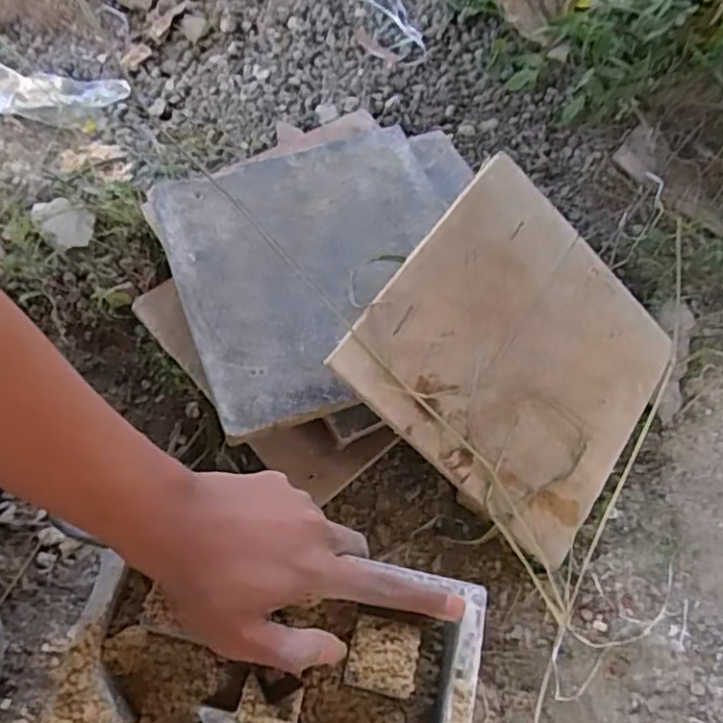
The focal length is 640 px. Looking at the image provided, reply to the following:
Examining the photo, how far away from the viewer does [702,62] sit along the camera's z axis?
2.282 feet

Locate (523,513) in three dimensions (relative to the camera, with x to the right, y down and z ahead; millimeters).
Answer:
(127, 120, 506)

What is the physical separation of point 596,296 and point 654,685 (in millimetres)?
315

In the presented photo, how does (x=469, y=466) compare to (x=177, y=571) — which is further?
(x=469, y=466)

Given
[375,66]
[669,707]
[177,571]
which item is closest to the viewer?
[177,571]

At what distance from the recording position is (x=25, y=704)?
47.1 cm

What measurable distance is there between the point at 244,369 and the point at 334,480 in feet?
0.389

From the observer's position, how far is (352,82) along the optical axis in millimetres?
719

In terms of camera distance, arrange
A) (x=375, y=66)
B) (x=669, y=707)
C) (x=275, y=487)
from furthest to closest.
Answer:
(x=375, y=66)
(x=669, y=707)
(x=275, y=487)

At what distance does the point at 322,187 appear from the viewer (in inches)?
23.05

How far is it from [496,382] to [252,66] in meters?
0.471

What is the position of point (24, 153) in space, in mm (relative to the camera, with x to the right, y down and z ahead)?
(-344, -213, 657)

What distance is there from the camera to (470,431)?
0.501 m

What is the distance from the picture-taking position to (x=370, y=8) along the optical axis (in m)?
0.763

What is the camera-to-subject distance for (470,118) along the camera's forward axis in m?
0.721

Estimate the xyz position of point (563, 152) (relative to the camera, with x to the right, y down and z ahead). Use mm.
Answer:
(226, -233, 718)

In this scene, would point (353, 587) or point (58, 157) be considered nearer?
point (353, 587)

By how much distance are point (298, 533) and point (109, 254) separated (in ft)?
1.191

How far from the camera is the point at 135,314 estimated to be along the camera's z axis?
0.583m

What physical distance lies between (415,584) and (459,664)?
50mm

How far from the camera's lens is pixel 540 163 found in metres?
0.715

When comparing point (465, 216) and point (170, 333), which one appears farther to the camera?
point (170, 333)

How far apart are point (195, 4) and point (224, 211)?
0.366m
